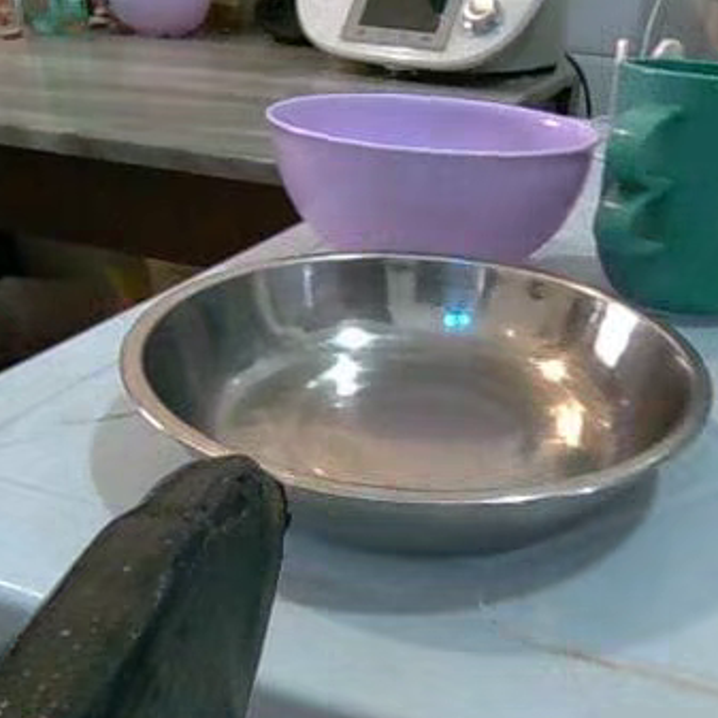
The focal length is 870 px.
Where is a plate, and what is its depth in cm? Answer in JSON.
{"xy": [416, 390], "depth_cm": 27.6}
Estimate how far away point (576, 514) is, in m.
0.192
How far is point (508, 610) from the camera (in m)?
0.190
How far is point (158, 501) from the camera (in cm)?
8.1
